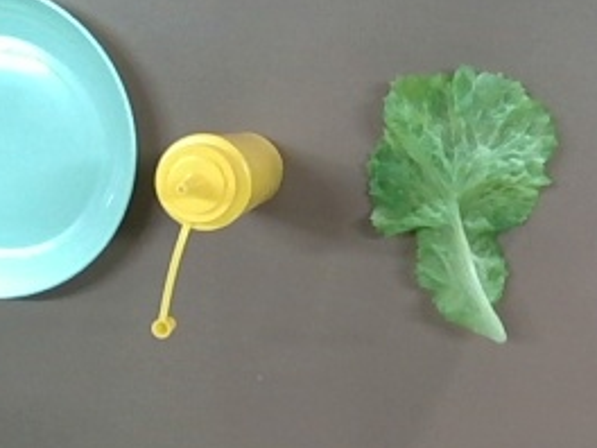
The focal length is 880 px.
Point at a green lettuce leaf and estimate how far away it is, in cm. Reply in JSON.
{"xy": [464, 150], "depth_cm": 54.8}
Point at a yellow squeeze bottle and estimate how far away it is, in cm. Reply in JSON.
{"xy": [213, 175], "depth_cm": 42.0}
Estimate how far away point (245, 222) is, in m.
0.579
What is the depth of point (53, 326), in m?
0.599
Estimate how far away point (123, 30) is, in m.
0.556
